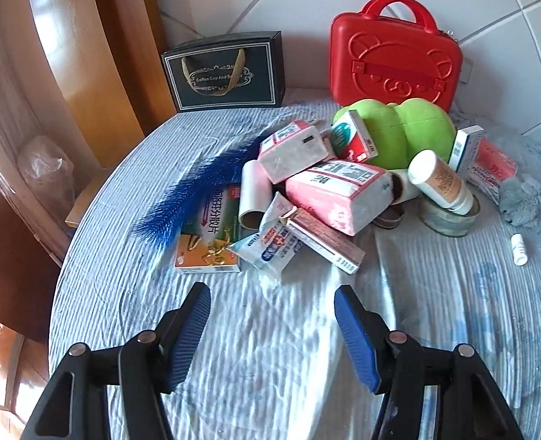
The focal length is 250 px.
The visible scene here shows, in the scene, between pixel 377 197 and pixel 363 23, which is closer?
pixel 377 197

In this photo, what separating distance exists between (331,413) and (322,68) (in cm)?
71.6

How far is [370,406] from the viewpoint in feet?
0.63

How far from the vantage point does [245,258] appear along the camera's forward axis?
0.924 feet

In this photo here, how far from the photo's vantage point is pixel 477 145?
29.9 cm

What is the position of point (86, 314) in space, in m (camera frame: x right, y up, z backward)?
(-0.275, -0.140, -0.277)

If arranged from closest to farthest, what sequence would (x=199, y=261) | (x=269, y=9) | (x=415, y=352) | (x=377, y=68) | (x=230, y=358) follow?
1. (x=415, y=352)
2. (x=230, y=358)
3. (x=199, y=261)
4. (x=377, y=68)
5. (x=269, y=9)

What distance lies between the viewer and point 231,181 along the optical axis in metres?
0.38

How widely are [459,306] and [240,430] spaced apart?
0.30 meters

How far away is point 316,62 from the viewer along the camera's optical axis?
561mm

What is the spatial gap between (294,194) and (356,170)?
0.292ft

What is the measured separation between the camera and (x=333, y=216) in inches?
11.03

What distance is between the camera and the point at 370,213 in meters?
0.28

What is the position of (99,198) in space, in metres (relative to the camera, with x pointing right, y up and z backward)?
(-0.356, 0.047, -0.430)

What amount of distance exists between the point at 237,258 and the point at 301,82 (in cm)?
54.8

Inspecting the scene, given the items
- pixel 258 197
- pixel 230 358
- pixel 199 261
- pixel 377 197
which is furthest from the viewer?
pixel 258 197

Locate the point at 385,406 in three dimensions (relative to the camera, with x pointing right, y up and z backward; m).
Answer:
(0.031, -0.050, -0.048)

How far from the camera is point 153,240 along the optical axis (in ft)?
1.02

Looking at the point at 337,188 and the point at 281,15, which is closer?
the point at 337,188

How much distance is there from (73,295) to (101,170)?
0.79 meters

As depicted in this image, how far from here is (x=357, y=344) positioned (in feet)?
0.27

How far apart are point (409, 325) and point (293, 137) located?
0.895 feet

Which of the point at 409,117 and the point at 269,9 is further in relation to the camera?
the point at 269,9
